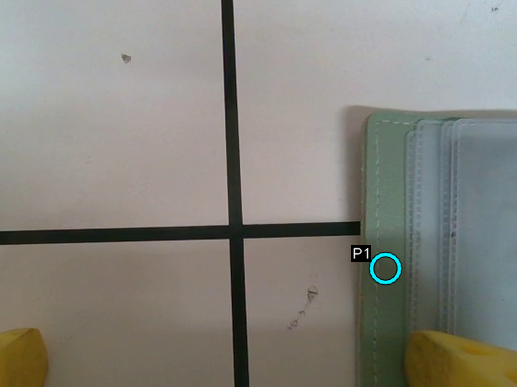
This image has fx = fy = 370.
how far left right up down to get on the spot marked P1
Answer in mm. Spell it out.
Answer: Right forty-four millimetres and up fourteen millimetres
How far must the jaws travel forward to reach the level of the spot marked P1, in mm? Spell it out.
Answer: Fifteen millimetres
